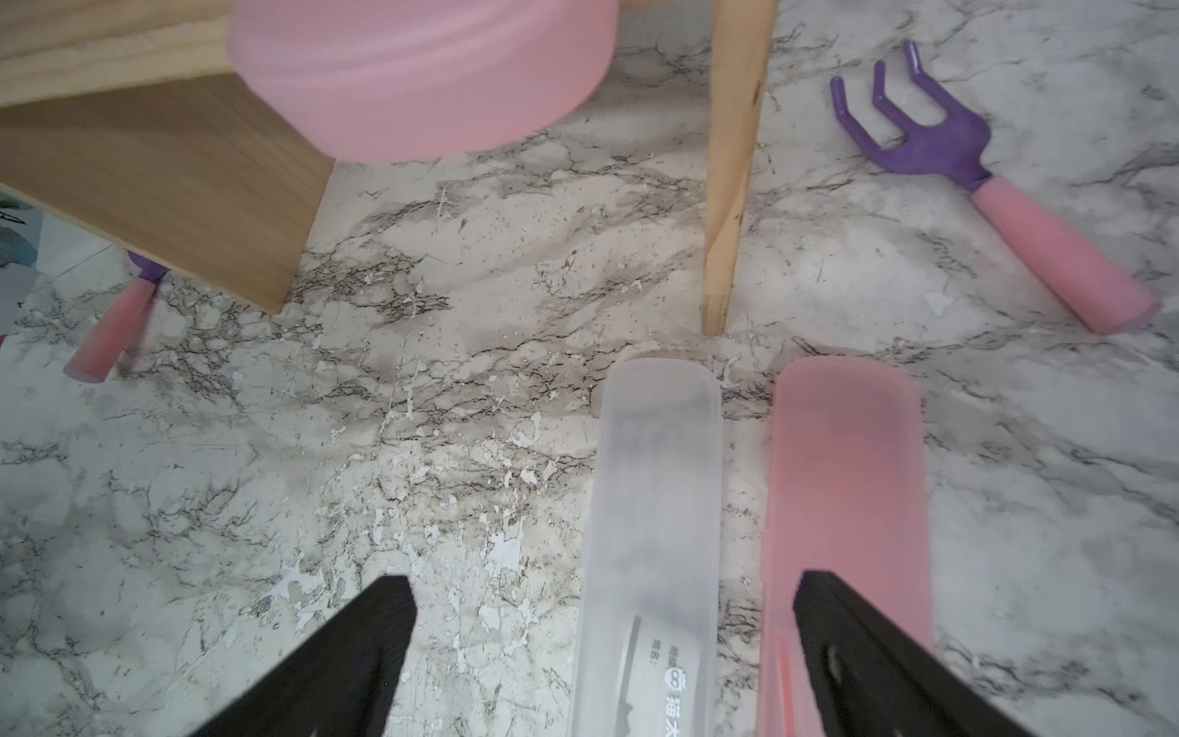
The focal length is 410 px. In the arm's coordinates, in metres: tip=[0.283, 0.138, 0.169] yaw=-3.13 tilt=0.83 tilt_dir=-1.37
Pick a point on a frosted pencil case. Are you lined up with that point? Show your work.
Frosted pencil case: at (652, 509)
Going straight down, the gripper lands at: (650, 555)
Offset right in the image: about 0.002 m
Offset up in the image: about 0.025 m
Image right, in the arm's axes = (cos(yaw), sin(yaw)) = (cos(-3.13), sin(-3.13)) = (-1.000, -0.012)
Image up, in the arm's axes = (-sin(yaw), cos(yaw)) = (0.012, -1.000)
Move = offset right * image right + offset up * image up = 0.002 * (-1.000, -0.012) + 0.025 * (0.012, -1.000) = (-0.002, -0.025) m
New position = tip + move = (0.283, 0.138) + (-0.002, -0.025) = (0.281, 0.113) m
Length of the move = sqrt((-0.002)^2 + (-0.025)^2) = 0.025 m
Lined up (within 0.02 m)? 0.025 >= 0.02, so no
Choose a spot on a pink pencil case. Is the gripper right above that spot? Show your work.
Pink pencil case: at (847, 459)
Going straight down, the gripper lands at: (650, 555)
Offset right in the image: about 0.115 m
Offset up in the image: about 0.050 m
Image right, in the arm's axes = (cos(yaw), sin(yaw)) = (cos(-3.13), sin(-3.13)) = (-1.000, -0.012)
Image up, in the arm's axes = (-sin(yaw), cos(yaw)) = (0.012, -1.000)
Move = offset right * image right + offset up * image up = 0.115 * (-1.000, -0.012) + 0.050 * (0.012, -1.000) = (-0.114, -0.051) m
New position = tip + move = (0.283, 0.138) + (-0.114, -0.051) = (0.169, 0.087) m
Length of the move = sqrt((-0.114)^2 + (-0.051)^2) = 0.125 m
Lined up (within 0.02 m)? 0.125 >= 0.02, so no
